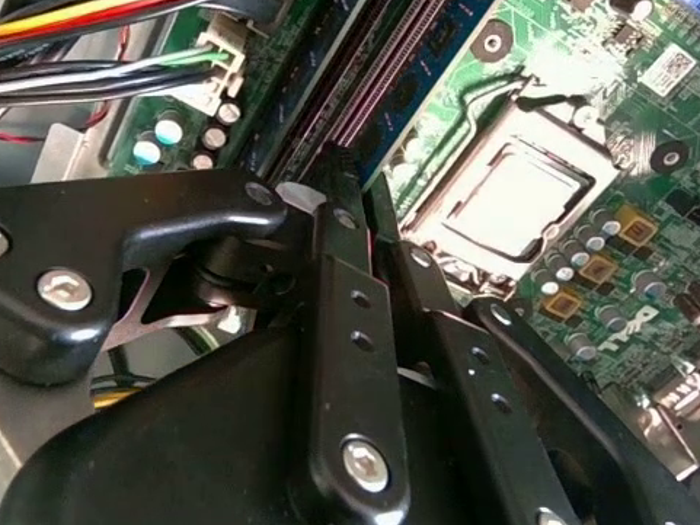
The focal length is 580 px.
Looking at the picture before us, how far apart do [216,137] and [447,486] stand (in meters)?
0.115

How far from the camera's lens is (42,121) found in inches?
6.88

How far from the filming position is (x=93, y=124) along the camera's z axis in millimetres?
173

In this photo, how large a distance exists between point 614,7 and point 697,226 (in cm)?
9.1

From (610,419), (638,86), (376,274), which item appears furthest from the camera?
(638,86)

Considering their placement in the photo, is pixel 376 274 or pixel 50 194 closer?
pixel 50 194

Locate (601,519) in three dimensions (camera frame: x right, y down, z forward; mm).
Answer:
(39, 40, 96)

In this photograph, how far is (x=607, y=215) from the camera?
0.652ft

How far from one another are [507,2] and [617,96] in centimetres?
4.8

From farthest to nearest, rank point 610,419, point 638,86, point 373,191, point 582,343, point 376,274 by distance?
point 582,343 > point 638,86 > point 373,191 > point 376,274 > point 610,419

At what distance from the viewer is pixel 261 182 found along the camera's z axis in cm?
12.1

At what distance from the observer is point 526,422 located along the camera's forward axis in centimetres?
9.0

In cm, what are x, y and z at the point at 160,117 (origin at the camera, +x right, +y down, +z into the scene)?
(-5.5, -4.2, 16.1)

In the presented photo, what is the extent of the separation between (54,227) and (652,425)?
0.864 ft

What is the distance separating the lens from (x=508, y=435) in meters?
0.085

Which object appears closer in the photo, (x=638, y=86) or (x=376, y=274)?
(x=376, y=274)

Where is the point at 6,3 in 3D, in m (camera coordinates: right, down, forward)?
(-0.065, -0.049, 0.100)

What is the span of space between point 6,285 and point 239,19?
10.1cm

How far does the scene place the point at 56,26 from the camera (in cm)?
9.9

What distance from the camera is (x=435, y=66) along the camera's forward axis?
0.147 metres

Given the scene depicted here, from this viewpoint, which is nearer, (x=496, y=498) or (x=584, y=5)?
(x=496, y=498)

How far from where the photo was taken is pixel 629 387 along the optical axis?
0.260 metres

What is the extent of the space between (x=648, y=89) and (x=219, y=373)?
0.525 feet
